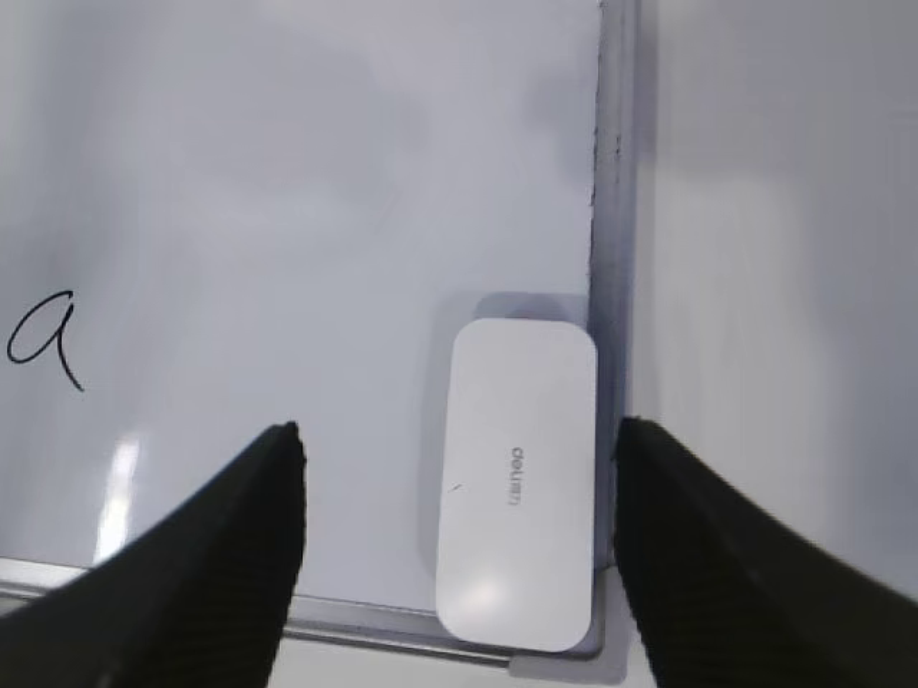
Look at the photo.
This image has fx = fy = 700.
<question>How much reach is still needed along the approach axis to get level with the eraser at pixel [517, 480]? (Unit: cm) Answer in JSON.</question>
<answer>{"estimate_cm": 12.9}</answer>
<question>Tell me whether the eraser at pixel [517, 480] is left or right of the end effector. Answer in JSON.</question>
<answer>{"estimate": "right"}</answer>
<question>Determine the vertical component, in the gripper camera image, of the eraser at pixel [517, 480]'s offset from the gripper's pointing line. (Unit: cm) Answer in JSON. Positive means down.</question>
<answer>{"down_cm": 10.3}</answer>
